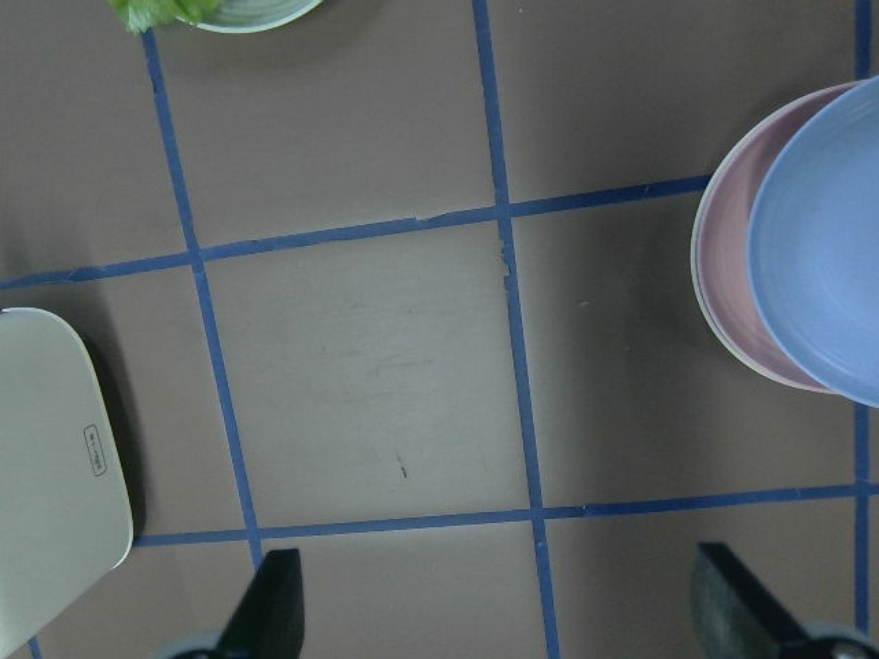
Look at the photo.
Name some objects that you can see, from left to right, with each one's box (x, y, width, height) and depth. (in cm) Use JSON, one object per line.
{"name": "pink bowl", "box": [691, 82, 167, 311], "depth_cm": 43.5}
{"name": "blue plate", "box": [747, 78, 132, 328], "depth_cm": 43.4}

